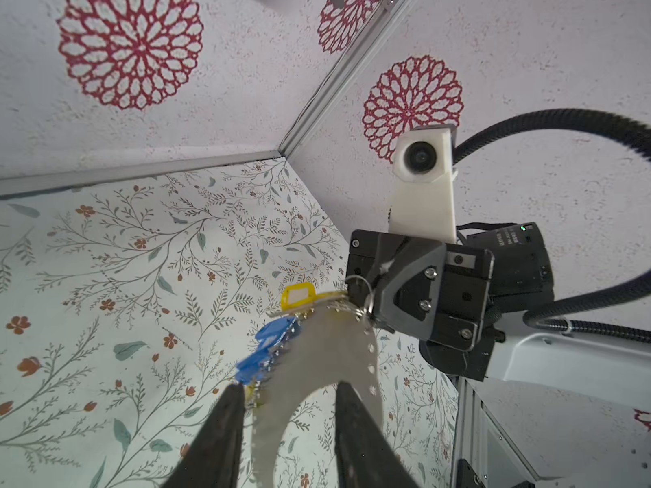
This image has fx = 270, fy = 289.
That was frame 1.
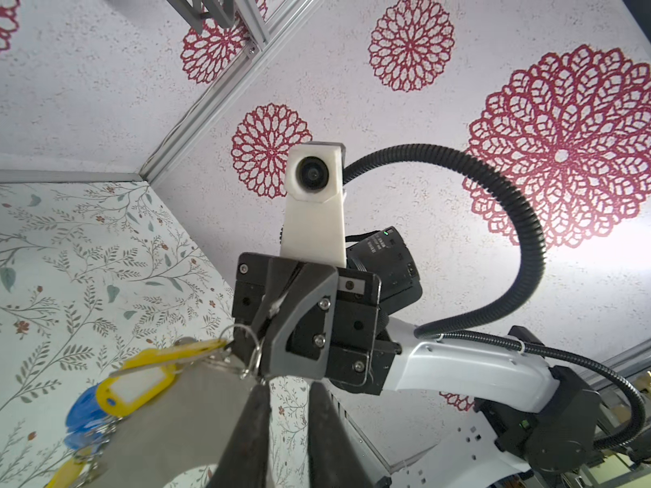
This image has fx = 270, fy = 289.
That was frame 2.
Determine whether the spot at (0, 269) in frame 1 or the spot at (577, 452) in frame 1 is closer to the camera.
Pretty sure it's the spot at (0, 269) in frame 1.
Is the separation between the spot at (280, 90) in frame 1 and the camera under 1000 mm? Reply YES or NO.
YES.
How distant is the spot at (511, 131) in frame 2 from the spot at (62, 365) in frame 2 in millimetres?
That's roughly 854 mm.
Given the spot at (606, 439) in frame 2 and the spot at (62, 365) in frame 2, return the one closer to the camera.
It's the spot at (62, 365) in frame 2.
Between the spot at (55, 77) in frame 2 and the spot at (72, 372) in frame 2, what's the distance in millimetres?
They're about 364 mm apart.
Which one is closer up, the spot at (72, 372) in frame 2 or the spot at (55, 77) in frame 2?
The spot at (72, 372) in frame 2 is nearer the lens.
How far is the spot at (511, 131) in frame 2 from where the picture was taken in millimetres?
Approximately 641 mm.
